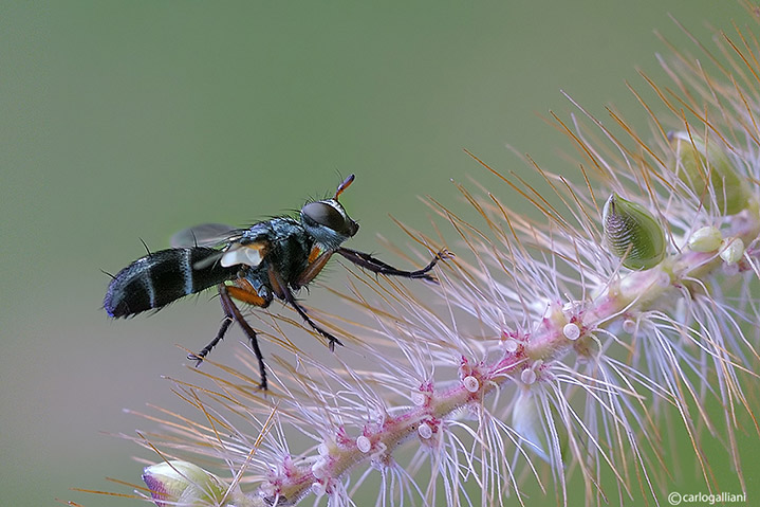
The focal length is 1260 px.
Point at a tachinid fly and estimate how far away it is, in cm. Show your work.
Location: (248, 267)
Endpoints: (106, 295), (445, 251)
Apparent size = √((445 - 106)² + (295 - 251)²) = 342 px
Real size ≈ 1.1 cm
Distance = focal length × real size / apparent size = 1260 × 1.1 / 342 = 4.1 cm
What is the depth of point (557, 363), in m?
0.033
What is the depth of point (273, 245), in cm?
3.9
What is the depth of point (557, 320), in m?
0.033
